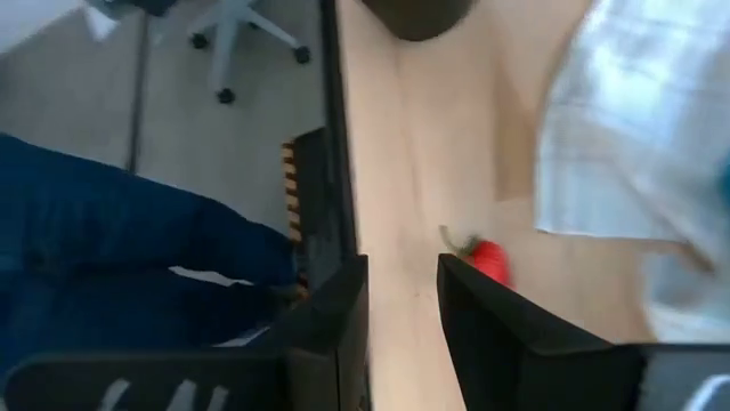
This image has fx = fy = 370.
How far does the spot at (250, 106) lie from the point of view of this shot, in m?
Approximately 1.5 m.

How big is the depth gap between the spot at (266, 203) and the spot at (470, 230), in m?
Approximately 1.1 m.

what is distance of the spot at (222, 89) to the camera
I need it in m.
Approximately 1.6 m.

